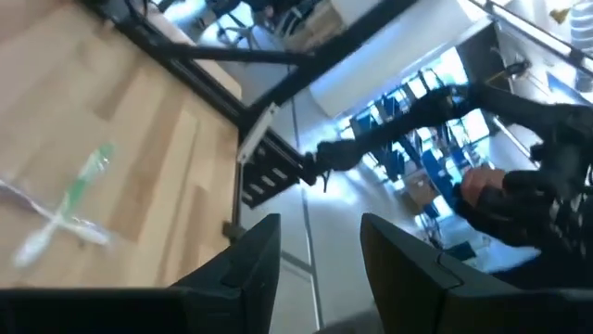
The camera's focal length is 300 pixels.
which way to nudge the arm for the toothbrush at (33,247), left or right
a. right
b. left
b
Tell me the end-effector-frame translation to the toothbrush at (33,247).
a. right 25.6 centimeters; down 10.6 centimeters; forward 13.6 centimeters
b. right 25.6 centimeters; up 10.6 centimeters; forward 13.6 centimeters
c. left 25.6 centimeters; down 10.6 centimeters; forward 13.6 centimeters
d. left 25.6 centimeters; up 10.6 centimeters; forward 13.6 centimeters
c
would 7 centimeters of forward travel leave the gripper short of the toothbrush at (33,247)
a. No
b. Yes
b
